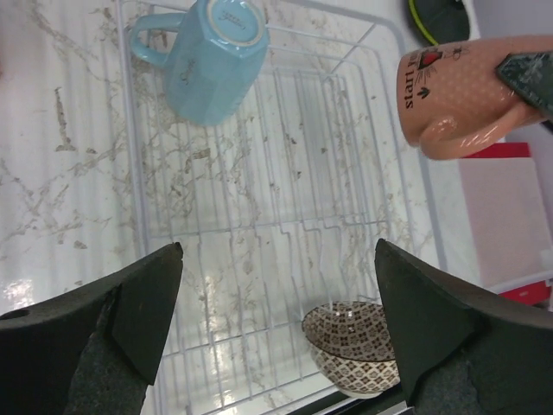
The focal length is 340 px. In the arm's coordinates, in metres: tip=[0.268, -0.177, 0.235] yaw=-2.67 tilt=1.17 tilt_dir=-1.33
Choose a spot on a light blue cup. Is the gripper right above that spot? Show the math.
Light blue cup: at (212, 60)
Where the gripper would land: (175, 272)
Offset right in the picture ≈ -0.005 m (as if seen from straight overhead; perspective puts the point's pixel right of the landing spot)
Offset up in the picture ≈ 0.161 m
Picture right, in the arm's axes = (cos(yaw), sin(yaw)) = (cos(-2.67), sin(-2.67)) = (-0.891, -0.454)
Picture up, in the arm's axes = (-sin(yaw), cos(yaw)) = (0.454, -0.891)
Move = offset right × picture right + offset up × picture up = -0.005 × (-0.891, -0.454) + 0.161 × (0.454, -0.891) = (0.078, -0.141) m
Goal = tip + move = (0.268, -0.177) + (0.078, -0.141) = (0.346, -0.318) m
Distance to move = √(0.078² + (-0.141)²) = 0.161 m
Lined up (within 0.02 m)? 0.161 ≥ 0.02, so no
